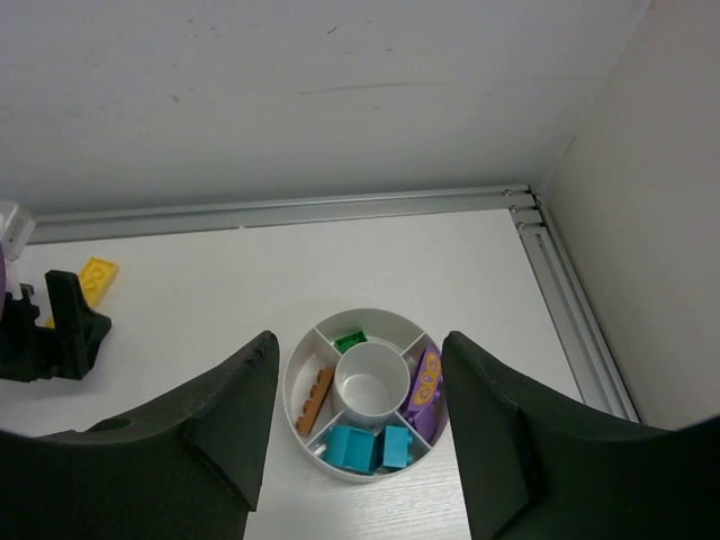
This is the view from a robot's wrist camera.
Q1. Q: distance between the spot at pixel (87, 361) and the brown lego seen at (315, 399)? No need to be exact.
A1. 21 cm

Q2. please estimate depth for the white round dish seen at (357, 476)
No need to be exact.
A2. 35 cm

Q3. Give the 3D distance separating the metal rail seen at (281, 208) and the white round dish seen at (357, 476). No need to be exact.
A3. 36 cm

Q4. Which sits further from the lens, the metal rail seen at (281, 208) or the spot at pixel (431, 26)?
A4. The metal rail seen at (281, 208)

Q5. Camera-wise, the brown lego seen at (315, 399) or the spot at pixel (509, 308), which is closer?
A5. The brown lego seen at (315, 399)

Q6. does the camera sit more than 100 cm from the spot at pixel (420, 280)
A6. No

